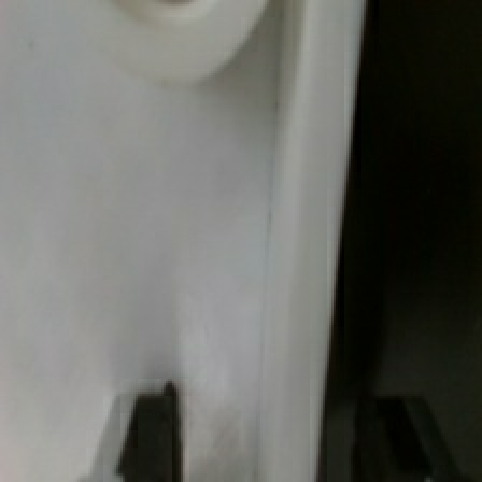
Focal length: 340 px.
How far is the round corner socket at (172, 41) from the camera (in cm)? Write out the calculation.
Real size ≈ 1.8 cm
Opposite edges: (106, 41), (244, 41)
Apparent size = 244 − 106 = 138 px
Distance = focal length × real size / apparent size = 340 × 1.8 / 138 = 4.4 cm
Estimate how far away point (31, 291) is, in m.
0.075
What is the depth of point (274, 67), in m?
0.068
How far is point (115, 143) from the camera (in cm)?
6.9
